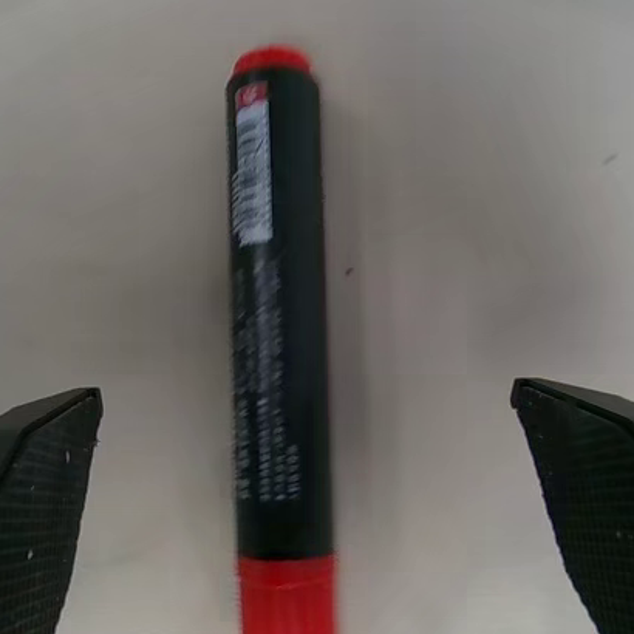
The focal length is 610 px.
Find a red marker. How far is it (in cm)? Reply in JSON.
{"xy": [276, 379], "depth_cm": 11.7}
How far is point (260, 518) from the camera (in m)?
0.114
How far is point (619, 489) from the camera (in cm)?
7.3
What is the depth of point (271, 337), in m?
0.118
